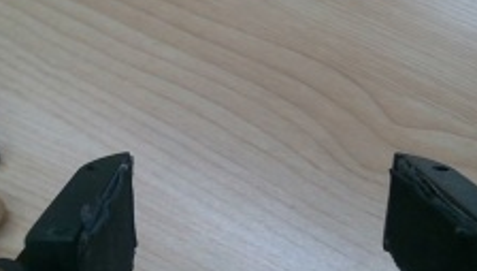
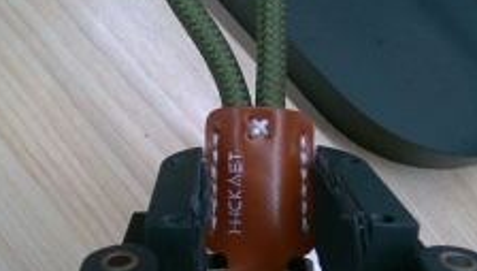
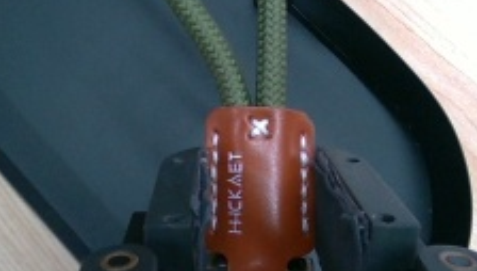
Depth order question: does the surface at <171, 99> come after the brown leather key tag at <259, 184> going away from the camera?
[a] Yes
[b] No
a
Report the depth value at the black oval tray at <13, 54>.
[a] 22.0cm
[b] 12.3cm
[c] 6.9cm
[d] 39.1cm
a
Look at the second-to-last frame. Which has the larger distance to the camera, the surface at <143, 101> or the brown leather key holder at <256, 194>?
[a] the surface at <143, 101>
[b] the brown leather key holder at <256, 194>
a
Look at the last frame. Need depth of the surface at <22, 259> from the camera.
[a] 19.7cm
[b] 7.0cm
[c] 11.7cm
a
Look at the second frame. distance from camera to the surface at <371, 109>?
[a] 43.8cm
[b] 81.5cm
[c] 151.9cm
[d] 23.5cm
d
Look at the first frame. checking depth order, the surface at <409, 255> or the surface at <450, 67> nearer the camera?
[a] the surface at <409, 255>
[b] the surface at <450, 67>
a
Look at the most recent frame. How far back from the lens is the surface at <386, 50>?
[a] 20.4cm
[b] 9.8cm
a
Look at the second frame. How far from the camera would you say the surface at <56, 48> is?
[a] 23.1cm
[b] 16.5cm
a
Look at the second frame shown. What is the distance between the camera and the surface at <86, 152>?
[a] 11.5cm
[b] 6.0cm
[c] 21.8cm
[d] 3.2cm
c
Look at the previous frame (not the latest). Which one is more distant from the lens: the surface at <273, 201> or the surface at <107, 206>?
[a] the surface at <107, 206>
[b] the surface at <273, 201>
a
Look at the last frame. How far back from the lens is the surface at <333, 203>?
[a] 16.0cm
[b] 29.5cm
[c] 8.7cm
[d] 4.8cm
c
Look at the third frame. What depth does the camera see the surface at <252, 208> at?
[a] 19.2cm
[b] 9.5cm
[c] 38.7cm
b
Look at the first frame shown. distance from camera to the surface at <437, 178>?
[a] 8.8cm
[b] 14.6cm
a
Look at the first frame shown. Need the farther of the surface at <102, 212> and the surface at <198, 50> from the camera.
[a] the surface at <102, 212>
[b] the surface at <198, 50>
b
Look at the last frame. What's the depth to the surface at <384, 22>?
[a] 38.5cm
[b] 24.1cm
b
